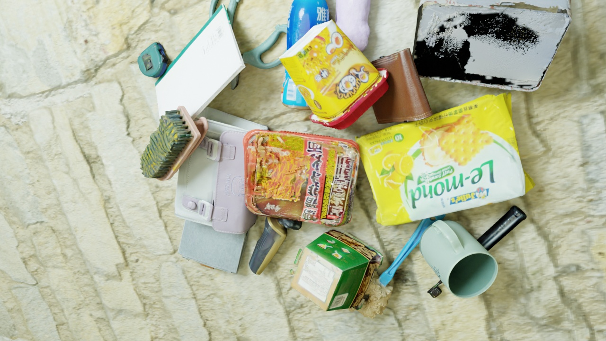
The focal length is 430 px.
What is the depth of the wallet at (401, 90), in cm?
64.2
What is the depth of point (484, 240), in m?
0.709
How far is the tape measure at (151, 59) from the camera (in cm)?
78.5
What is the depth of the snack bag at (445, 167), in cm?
67.4
